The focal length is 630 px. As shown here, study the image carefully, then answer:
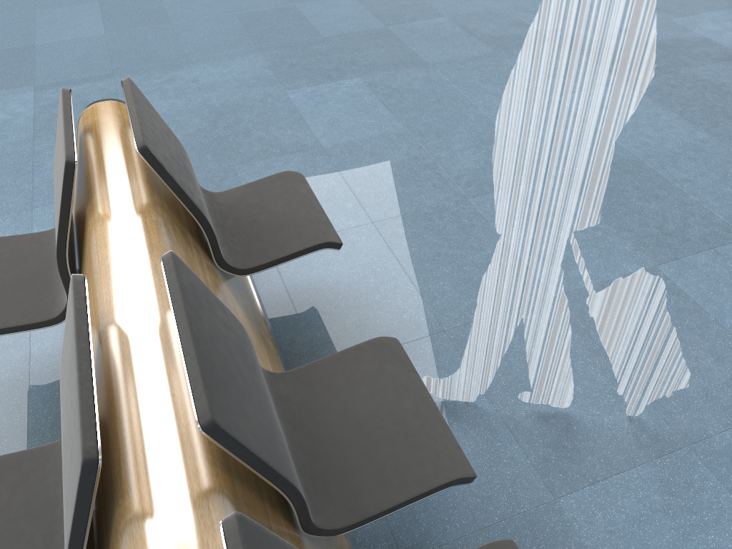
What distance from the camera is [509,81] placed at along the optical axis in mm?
1394

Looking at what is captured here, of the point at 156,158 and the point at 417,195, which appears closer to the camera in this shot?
the point at 156,158

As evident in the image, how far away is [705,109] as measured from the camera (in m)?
3.66

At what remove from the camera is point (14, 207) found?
10.1 feet

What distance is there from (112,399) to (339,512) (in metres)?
0.57

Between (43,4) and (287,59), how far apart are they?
2461 mm

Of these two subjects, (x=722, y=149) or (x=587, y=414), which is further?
(x=722, y=149)

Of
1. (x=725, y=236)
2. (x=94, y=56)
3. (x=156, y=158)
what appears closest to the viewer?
(x=156, y=158)

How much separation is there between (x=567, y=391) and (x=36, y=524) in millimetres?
1547

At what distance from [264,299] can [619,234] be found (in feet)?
5.19

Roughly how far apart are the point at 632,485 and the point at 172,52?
399 centimetres

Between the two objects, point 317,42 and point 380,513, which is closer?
point 380,513

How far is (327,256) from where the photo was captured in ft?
9.01

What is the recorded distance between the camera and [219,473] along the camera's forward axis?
114 cm

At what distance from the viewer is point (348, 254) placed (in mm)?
2758

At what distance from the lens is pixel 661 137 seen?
11.3 feet

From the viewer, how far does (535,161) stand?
4.98 ft

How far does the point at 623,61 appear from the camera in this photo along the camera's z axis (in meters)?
1.34

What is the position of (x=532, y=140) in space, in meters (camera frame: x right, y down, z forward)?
(0.39, -0.31, 1.48)

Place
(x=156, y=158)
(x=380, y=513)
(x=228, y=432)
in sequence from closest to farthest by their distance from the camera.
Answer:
(x=228, y=432), (x=380, y=513), (x=156, y=158)

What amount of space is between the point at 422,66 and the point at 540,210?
2.84 meters

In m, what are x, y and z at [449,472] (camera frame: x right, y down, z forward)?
(0.20, 0.47, 1.50)

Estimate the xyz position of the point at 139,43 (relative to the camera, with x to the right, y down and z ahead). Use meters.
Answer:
(-1.63, -1.66, 4.58)
